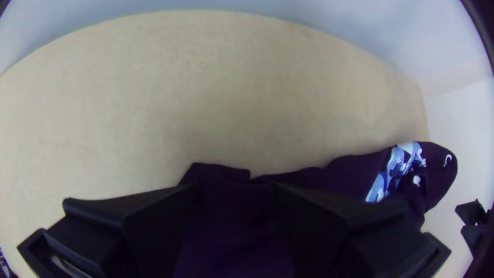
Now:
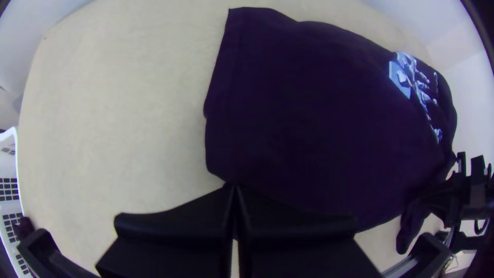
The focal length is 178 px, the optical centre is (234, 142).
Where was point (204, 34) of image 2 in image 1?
[105, 172]
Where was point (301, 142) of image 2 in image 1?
out of view
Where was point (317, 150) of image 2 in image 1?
out of view
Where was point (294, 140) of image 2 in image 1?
out of view
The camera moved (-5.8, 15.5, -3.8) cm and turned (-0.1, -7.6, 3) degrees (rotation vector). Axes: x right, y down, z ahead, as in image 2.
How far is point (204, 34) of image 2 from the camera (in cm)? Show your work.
Match in image 1: (105, 172)
Lens distortion: too large to triangulate
Estimated depth ≈ 17.6 cm
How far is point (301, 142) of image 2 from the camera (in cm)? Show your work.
Match in image 1: out of view, so can't triangulate
Estimated depth ≈ 17.5 cm
